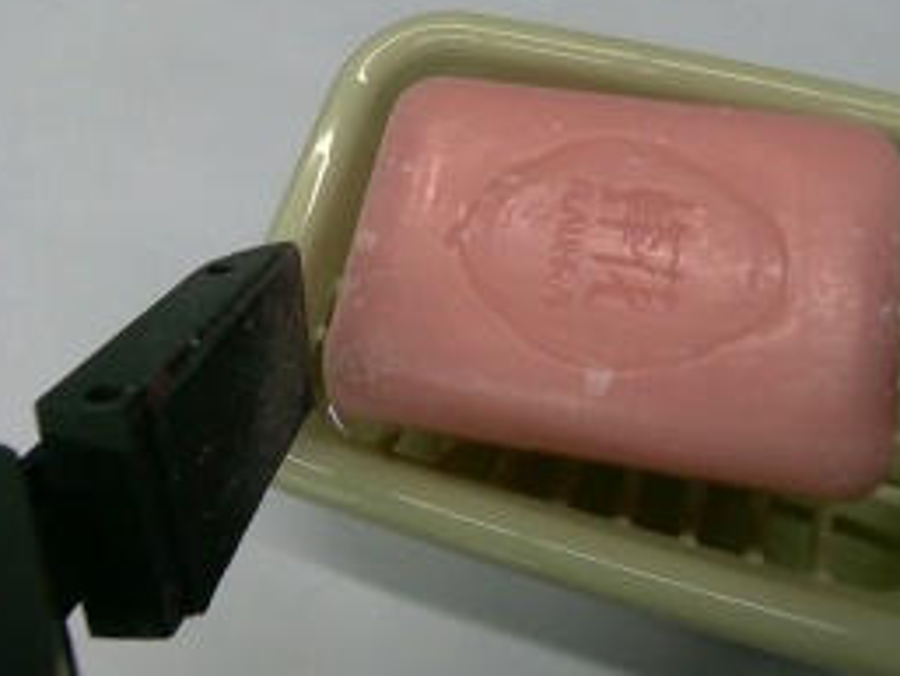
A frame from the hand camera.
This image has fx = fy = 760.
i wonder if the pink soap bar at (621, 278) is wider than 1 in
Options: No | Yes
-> Yes
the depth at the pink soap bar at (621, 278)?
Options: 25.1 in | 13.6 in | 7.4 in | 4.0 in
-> 4.0 in
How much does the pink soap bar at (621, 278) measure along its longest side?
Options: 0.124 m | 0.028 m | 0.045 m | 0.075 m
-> 0.075 m
